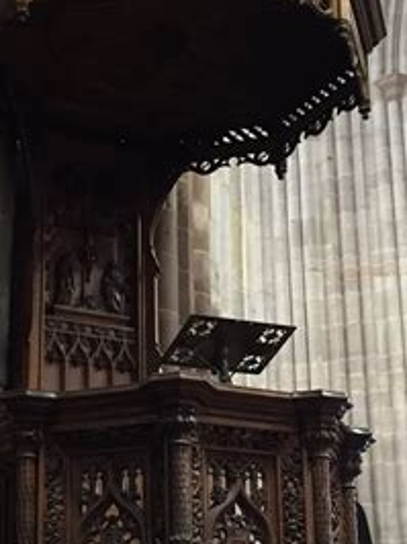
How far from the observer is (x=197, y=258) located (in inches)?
227

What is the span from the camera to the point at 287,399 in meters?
3.93

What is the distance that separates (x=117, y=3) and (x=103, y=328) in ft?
4.28

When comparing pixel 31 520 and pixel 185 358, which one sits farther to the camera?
pixel 185 358

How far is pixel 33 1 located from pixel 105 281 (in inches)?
50.9

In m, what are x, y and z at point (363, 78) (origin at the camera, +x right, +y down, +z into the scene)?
(0.62, -0.75, 5.03)

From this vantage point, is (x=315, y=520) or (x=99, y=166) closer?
(x=315, y=520)

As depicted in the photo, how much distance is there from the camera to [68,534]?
12.4ft

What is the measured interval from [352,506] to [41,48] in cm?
217

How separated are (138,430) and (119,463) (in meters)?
0.12

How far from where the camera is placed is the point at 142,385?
377cm

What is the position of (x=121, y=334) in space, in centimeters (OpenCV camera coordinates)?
(-34, 26, 525)

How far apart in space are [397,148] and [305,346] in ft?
8.43

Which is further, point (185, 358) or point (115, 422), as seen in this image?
point (185, 358)

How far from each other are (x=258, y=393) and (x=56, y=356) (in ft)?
4.50

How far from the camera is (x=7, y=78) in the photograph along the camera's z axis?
505 centimetres

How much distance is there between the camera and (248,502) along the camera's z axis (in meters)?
3.82

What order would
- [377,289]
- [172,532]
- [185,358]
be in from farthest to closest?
1. [377,289]
2. [185,358]
3. [172,532]

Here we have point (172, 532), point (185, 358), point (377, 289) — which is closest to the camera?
point (172, 532)

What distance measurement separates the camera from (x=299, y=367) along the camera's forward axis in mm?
13844

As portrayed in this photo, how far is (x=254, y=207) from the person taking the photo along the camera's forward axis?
1226 centimetres

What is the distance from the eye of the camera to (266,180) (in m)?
14.2

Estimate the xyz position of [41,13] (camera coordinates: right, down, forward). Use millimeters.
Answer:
(-613, -974, 4807)
